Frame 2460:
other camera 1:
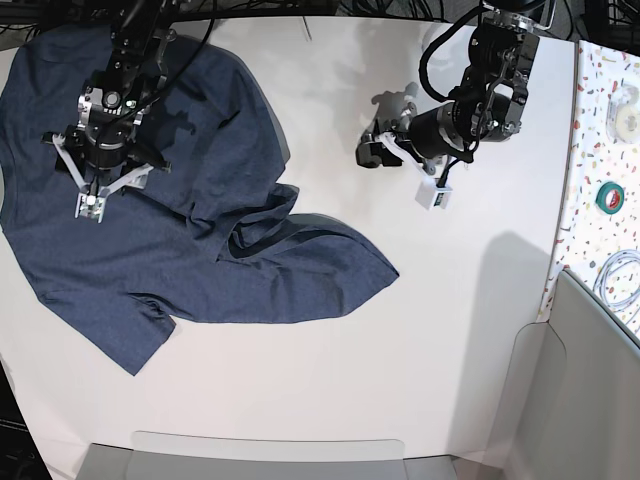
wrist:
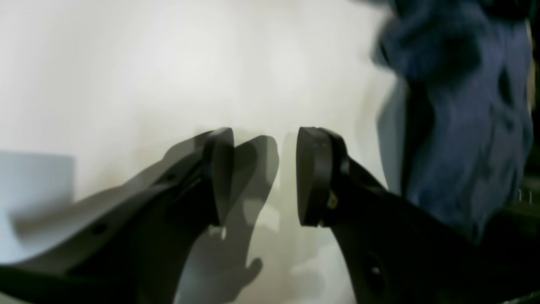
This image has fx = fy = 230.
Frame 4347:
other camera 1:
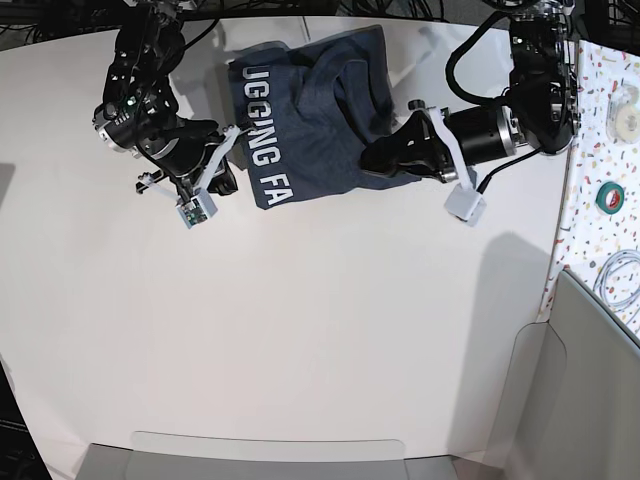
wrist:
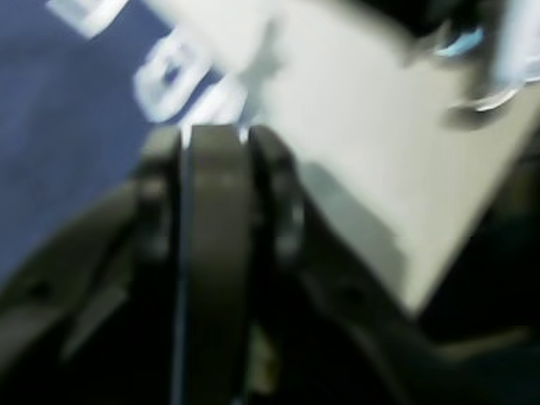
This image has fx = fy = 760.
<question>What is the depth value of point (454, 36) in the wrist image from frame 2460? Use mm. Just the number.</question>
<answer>178</answer>
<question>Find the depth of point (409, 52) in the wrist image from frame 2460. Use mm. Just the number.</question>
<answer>180</answer>
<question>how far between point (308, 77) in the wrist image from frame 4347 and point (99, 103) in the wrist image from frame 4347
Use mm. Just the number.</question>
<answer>129</answer>
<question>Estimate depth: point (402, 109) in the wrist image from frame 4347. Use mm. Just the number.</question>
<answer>427</answer>
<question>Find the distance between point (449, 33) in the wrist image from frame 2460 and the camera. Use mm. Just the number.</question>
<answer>177</answer>
